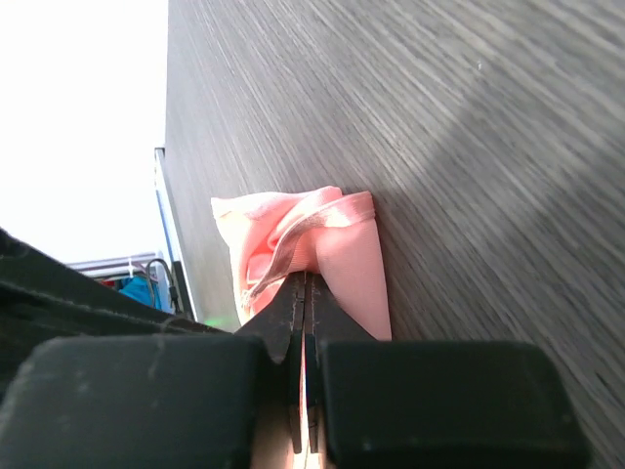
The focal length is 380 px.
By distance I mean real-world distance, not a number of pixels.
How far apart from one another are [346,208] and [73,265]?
2.554ft

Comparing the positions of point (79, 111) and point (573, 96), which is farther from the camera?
point (79, 111)

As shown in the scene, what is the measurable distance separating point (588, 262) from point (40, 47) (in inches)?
22.54

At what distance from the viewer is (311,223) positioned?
120 mm

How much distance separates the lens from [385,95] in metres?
0.112

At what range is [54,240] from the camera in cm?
68.1

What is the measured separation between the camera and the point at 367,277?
0.390 ft

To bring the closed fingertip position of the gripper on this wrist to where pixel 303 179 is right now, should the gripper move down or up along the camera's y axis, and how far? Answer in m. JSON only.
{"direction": "up", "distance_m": 0.042}

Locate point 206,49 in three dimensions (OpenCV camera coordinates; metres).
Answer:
(-0.080, -0.137, 0.282)

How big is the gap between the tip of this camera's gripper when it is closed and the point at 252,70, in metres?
0.123

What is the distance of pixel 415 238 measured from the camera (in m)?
0.107

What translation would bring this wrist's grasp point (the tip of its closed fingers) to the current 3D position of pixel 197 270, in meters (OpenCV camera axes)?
(-0.122, 0.021, 0.260)

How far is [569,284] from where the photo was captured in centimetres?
7.1

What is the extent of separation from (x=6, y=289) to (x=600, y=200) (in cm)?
12.2

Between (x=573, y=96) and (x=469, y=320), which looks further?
(x=469, y=320)

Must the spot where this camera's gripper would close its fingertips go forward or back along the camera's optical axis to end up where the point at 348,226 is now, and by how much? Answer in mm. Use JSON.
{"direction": "back", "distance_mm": 32}

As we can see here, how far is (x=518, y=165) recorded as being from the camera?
78mm

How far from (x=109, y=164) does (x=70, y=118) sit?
0.096 metres

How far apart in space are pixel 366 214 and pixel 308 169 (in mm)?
51

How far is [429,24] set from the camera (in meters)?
0.094

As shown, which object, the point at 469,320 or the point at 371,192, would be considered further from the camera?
the point at 371,192

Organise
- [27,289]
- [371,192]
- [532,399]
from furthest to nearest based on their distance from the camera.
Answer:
1. [371,192]
2. [27,289]
3. [532,399]

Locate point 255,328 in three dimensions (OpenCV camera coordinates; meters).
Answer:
(-0.013, 0.022, 0.088)

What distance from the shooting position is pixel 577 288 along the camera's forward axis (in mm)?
70

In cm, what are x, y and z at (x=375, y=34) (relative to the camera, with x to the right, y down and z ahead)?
(1.8, -5.9, 11.3)

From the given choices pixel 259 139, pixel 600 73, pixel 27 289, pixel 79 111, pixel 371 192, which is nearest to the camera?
pixel 600 73

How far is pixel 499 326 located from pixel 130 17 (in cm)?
53.1
